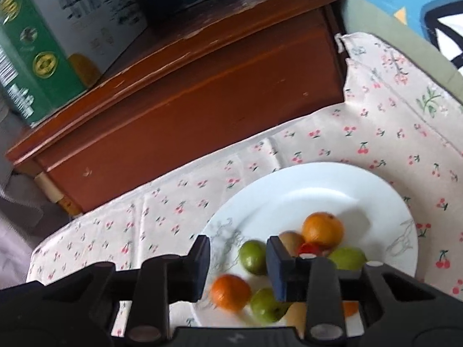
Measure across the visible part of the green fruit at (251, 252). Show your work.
Actual size: about 2.9 cm
Opposite edges: (251, 240), (251, 274)
Apparent size = 274 - 240 = 34 px
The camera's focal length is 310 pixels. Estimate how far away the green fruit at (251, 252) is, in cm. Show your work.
Depth = focal length * actual size / apparent size = 310 * 2.9 / 34 = 26.4 cm
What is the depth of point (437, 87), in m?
0.189
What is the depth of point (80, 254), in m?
0.393
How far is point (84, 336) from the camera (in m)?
0.051
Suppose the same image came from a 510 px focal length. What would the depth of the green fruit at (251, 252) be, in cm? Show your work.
Depth = focal length * actual size / apparent size = 510 * 2.9 / 34 = 43.5 cm
